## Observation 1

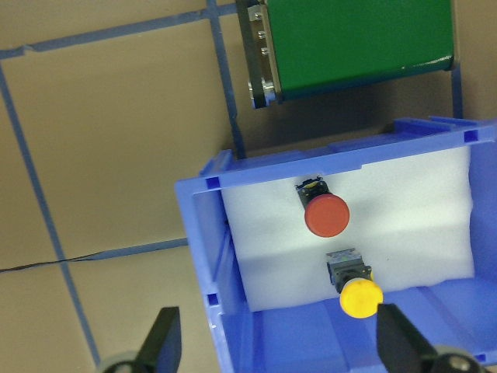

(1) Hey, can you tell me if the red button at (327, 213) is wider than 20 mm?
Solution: yep
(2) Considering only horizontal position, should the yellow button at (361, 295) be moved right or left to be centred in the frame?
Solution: left
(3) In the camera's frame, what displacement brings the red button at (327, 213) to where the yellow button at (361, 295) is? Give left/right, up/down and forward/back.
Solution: right by 35 mm, down by 76 mm, forward by 19 mm
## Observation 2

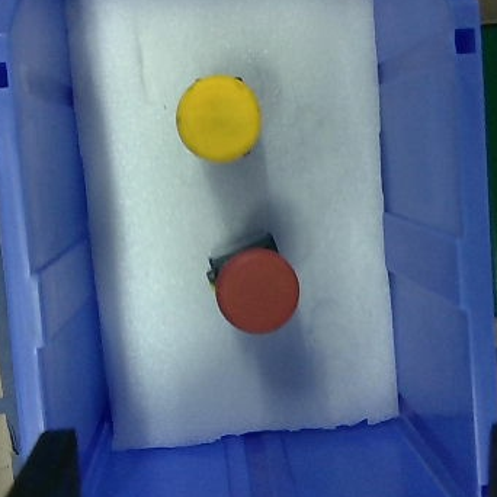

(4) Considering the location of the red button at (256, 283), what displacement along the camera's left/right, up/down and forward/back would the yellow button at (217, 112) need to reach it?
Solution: right by 18 mm, down by 78 mm, forward by 6 mm
